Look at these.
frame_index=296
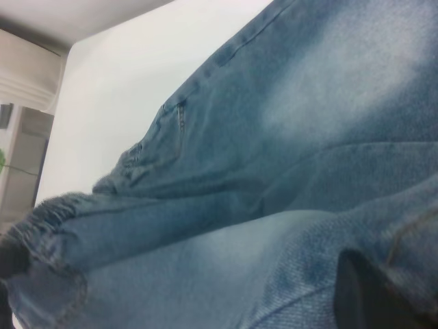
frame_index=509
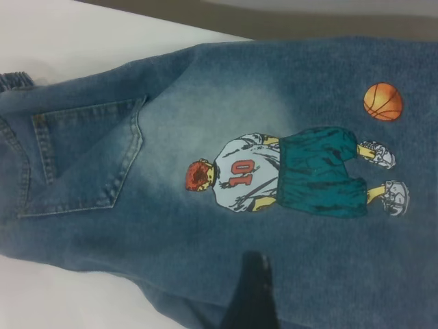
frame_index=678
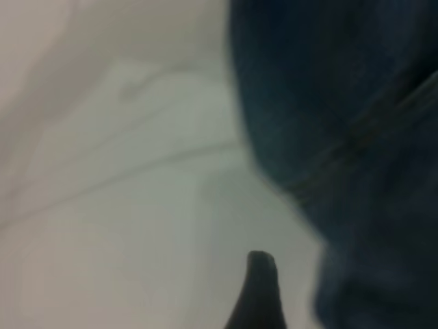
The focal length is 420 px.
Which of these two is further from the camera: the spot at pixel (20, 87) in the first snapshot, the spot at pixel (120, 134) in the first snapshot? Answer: the spot at pixel (20, 87) in the first snapshot
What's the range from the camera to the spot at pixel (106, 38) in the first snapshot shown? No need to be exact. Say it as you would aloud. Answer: seventy-nine centimetres
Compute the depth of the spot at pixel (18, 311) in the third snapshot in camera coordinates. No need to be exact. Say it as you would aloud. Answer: thirty-five centimetres
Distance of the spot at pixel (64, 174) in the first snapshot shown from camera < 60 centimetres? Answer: nope
